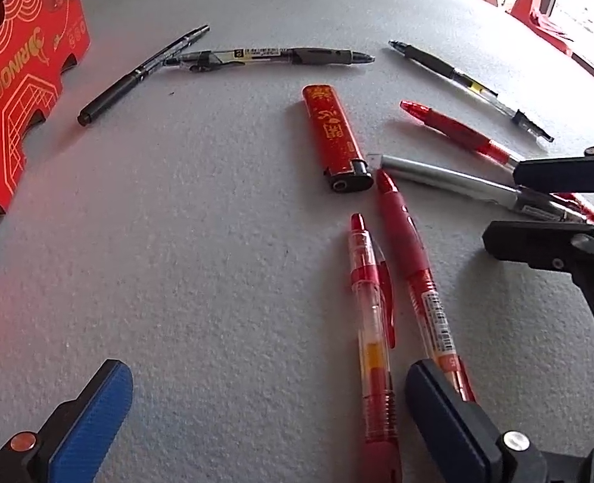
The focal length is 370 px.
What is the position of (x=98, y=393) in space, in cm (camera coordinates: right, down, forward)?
(-5.3, 4.0, 8.1)

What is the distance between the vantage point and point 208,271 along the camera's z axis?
133 millimetres

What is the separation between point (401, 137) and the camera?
0.613 feet

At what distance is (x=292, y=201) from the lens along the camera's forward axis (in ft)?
0.51

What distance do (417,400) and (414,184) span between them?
4.07 inches

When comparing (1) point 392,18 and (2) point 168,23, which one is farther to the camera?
(1) point 392,18

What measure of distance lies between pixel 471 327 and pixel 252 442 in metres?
0.09

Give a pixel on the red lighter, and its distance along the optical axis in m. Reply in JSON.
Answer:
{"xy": [333, 137], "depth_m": 0.167}

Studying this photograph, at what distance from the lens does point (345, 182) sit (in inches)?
6.06

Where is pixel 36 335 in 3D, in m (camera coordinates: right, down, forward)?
(-0.100, 0.035, 0.111)

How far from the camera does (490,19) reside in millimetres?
355

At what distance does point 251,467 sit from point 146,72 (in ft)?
0.75

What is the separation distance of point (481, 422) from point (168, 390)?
0.09 metres

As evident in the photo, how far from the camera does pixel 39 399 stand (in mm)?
97

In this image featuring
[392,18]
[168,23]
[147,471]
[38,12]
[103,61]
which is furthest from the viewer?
[392,18]

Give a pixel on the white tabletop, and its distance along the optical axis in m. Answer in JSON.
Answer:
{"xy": [187, 217], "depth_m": 0.146}

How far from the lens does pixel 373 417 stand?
100 millimetres

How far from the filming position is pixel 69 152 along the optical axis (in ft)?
0.55
